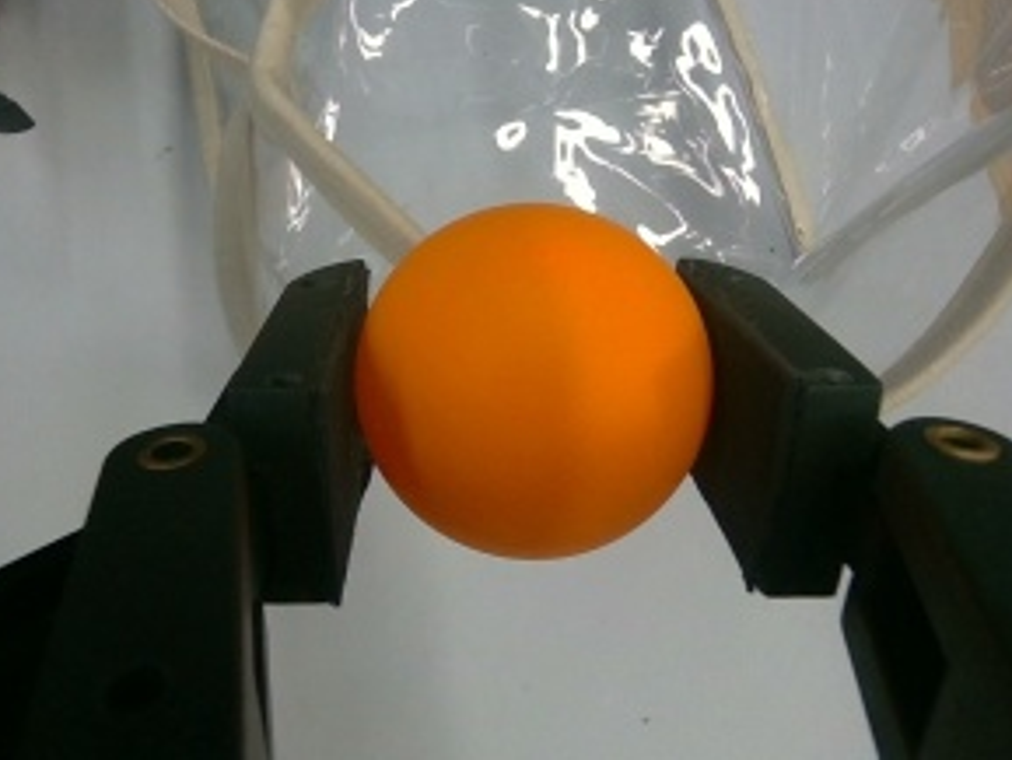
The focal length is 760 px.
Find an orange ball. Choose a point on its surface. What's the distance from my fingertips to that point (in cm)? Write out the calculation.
Where the fingertips would meet: at (528, 383), depth ≈ 11.2 cm
Orange ball: at (534, 358), depth ≈ 8.4 cm
Ahead = object depth − fingertip depth = 8.4 − 11.2 = -2.8 cm
Right of the fingertips ≈ -0.2 cm
Down from the fingertips ≈ -0.4 cm
Straight-line distance = √(ahead² + right² + down²) = √((-2.8)² + (-0.2)² + (-0.4)²) = 2.8 cm
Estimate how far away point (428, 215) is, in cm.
33.6
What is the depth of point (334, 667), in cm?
30.2
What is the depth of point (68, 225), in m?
0.335
